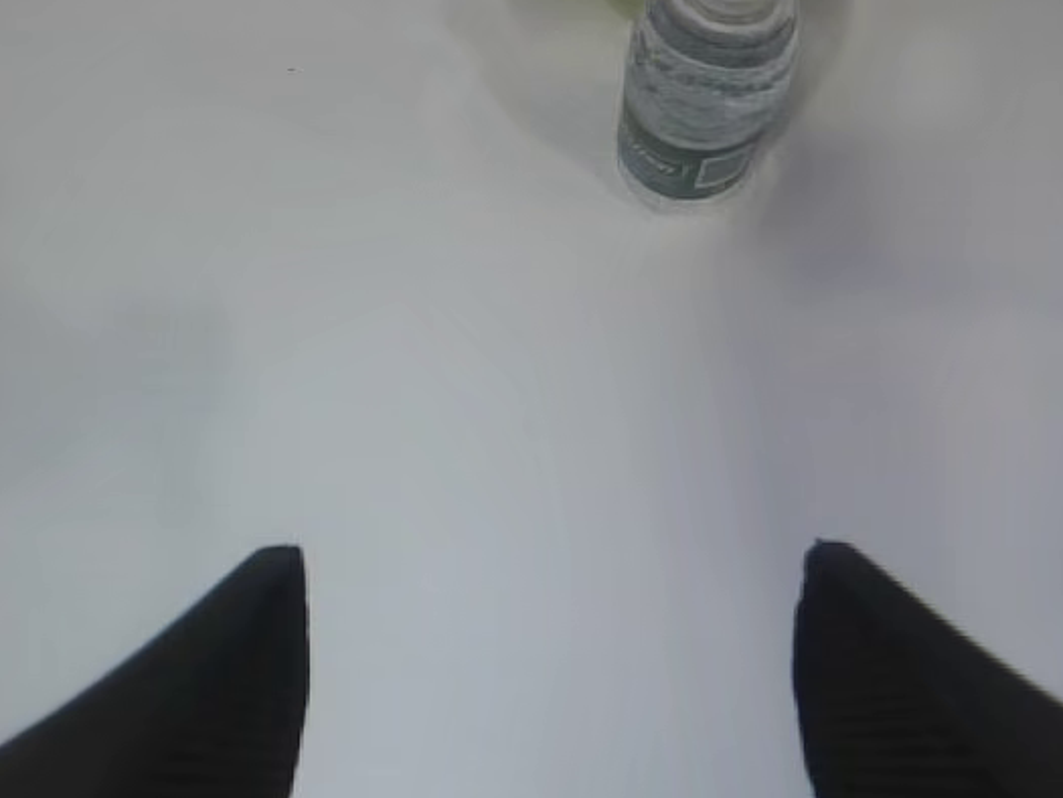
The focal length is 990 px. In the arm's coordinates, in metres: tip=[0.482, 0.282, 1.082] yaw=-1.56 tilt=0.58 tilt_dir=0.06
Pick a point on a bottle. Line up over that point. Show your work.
Bottle: pixel (713, 43)
Where the gripper would land: (566, 585)
Error right in the picture ≈ 0.049 m
Error up in the picture ≈ 0.172 m
Picture right, in the arm's axes = (cos(yaw), sin(yaw)) = (cos(-1.56), sin(-1.56)) = (0.011, -1.000)
Picture up, in the arm's axes = (-sin(yaw), cos(yaw)) = (1.000, 0.011)
Move = error right × picture right + error up × picture up = 0.049 × (0.011, -1.000) + 0.172 × (1.000, 0.011) = (0.173, -0.047) m
New position = tip + move = (0.482, 0.282) + (0.173, -0.047) = (0.655, 0.235) m
Distance to move = √(0.173² + (-0.047)²) = 0.179 m
Already lined up (within 0.02 m)? 0.179 ≥ 0.02, so no
